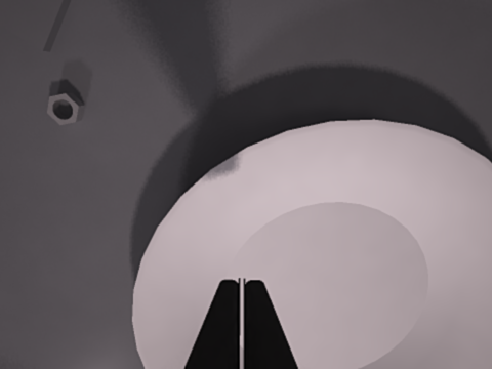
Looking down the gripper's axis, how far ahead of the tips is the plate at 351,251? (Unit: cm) Roughly 6.1 centimeters ahead of the tips.
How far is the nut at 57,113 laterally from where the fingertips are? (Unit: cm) Maybe 8.5 centimeters to the left.
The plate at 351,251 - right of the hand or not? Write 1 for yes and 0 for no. 1
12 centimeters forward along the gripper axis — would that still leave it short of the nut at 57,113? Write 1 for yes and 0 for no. 0
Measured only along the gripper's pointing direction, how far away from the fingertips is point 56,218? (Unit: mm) Roughly 59 millimeters ahead of the tips.
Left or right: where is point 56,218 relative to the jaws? My answer: left.
